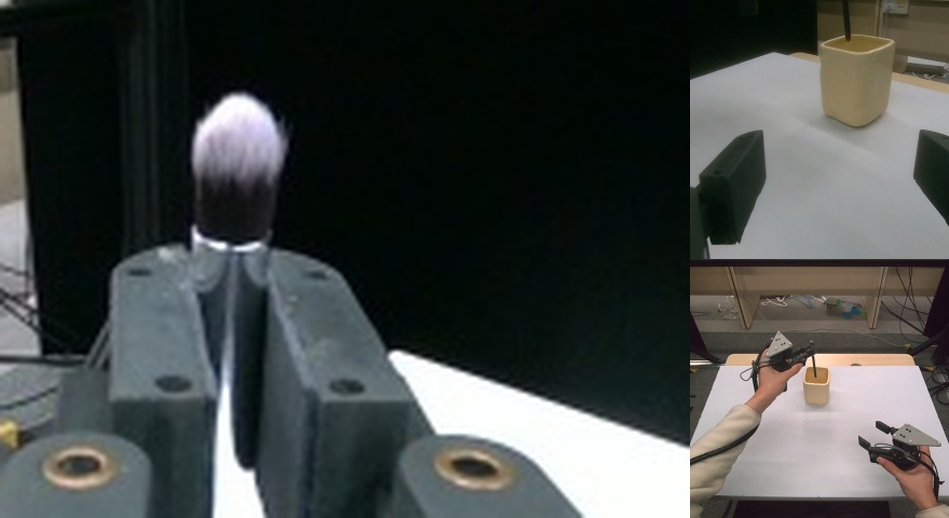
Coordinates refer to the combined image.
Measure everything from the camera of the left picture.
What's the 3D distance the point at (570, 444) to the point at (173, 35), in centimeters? 95.6 cm
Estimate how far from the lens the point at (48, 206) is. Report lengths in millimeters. 1366 mm
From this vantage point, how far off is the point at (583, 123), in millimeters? 1130 mm
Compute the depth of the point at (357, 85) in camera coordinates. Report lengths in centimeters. 124.1 cm
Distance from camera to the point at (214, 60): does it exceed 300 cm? Nope
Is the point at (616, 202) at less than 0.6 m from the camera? Nope
